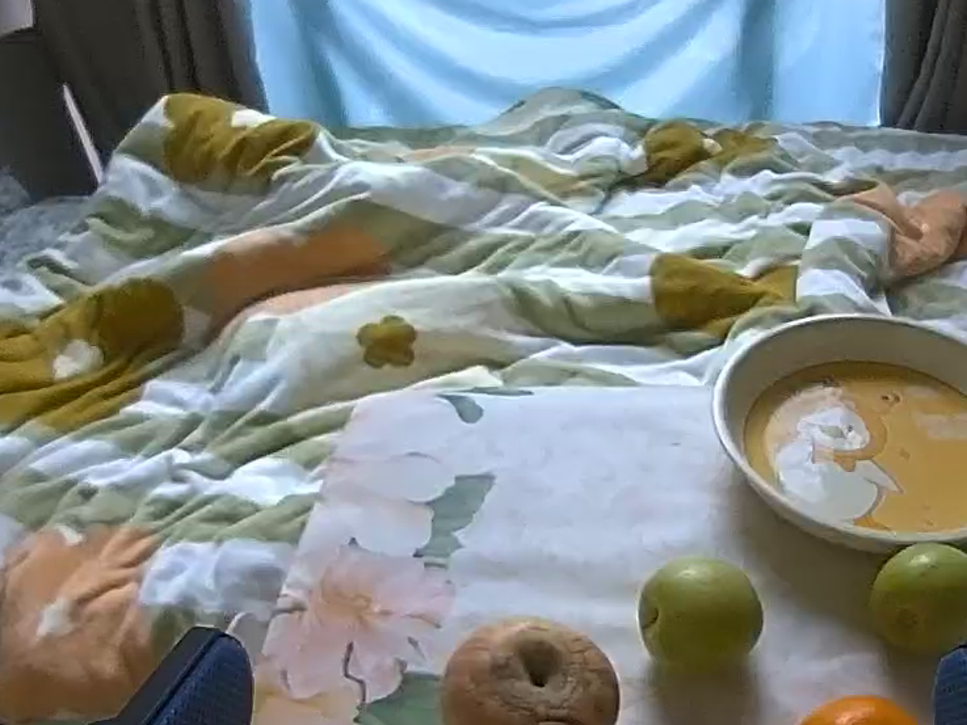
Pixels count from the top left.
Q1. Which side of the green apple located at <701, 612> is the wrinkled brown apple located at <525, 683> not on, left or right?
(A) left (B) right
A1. (B)

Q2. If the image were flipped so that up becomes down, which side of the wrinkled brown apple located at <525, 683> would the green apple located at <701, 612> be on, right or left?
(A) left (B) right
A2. (B)

